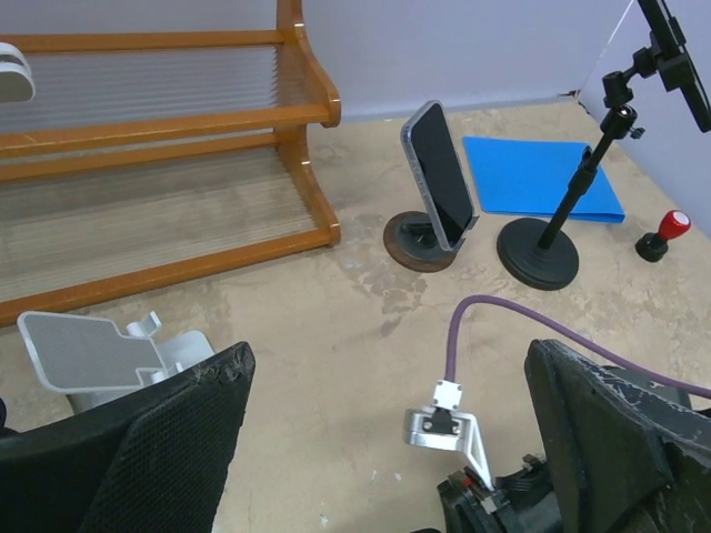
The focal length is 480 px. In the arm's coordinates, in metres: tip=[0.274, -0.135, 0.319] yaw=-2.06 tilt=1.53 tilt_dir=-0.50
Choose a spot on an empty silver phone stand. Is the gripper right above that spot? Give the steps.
Empty silver phone stand: at (91, 355)
Going straight down, the gripper lands: below the picture
Gap right in the picture ≈ -0.174 m
Gap up in the picture ≈ 0.086 m
Picture right, in the arm's axes = (cos(yaw), sin(yaw)) = (cos(-2.06), sin(-2.06)) = (-0.470, -0.883)
Picture up, in the arm's axes = (-sin(yaw), cos(yaw)) = (0.883, -0.470)
Move = gap right * picture right + gap up * picture up = -0.174 * (-0.470, -0.883) + 0.086 * (0.883, -0.470) = (0.158, 0.113) m
Target = tip + move = (0.274, -0.135) + (0.158, 0.113) = (0.432, -0.022) m
Length of the move = sqrt(0.158^2 + 0.113^2) = 0.194 m
Lined up (within 0.02 m)? 0.194 >= 0.02, so no
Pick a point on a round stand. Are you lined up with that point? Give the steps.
Round stand: at (420, 247)
Going straight down, the gripper lands: below the picture
Gap right in the picture ≈ 0.074 m
Gap up in the picture ≈ 0.316 m
Picture right, in the arm's axes = (cos(yaw), sin(yaw)) = (cos(-2.06), sin(-2.06)) = (-0.470, -0.883)
Picture up, in the arm's axes = (-sin(yaw), cos(yaw)) = (0.883, -0.470)
Move = gap right * picture right + gap up * picture up = 0.074 * (-0.470, -0.883) + 0.316 * (0.883, -0.470) = (0.244, -0.214) m
Target = tip + move = (0.274, -0.135) + (0.244, -0.214) = (0.518, -0.349) m
Length of the move = sqrt(0.244^2 + (-0.214)^2) = 0.325 m
Lined up (within 0.02 m)? 0.325 >= 0.02, so no
